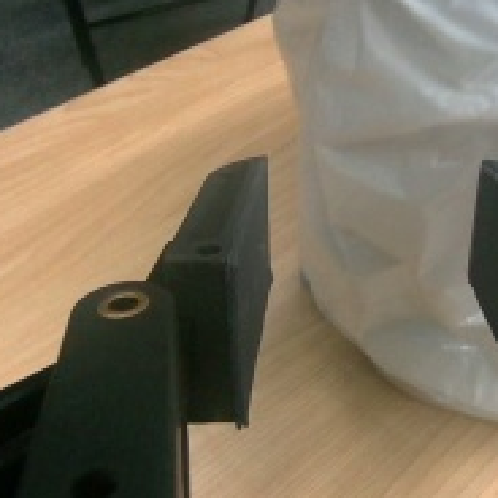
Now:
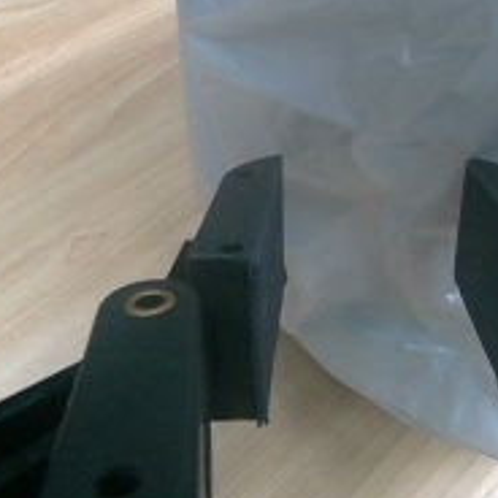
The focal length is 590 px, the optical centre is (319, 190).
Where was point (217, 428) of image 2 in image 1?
[294, 423]
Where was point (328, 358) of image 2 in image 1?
[385, 357]
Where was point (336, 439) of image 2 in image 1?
[386, 435]
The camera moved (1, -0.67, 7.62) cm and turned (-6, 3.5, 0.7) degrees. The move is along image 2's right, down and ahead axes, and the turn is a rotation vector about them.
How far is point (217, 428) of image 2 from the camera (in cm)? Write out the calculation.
Match in image 1: (294, 423)
Lens distortion: small
Without the rotation = (294, 423) rotated by (6, -3.5, -0.7) degrees = (262, 355)
Disparity in y = 355 - 428 = -73 px
Pixels from centre = 355 - 190 = 165 px
Depth = (focal length * move down - pixels from centre * move ahead) / disparity = (590 * (-0.67) - 165 * 7.62) / (-73) = (-395.3 - 1257.3) / (-73) = -1652.6 / (-73) = 22.6 cm
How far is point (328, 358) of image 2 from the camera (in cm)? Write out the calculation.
Match in image 1: (385, 357)
Lens distortion: small
Without the rotation = (385, 357) rotated by (6, -3.5, -0.7) degrees = (349, 291)
Disparity in y = 291 - 358 = -67 px
Pixels from centre = 291 - 190 = 101 px
Depth = (focal length * move down - pixels from centre * move ahead) / disparity = (590 * (-0.67) - 101 * 7.62) / (-67) = (-395.3 - 769.62) / (-67) = -1164.92 / (-67) = 17.4 cm
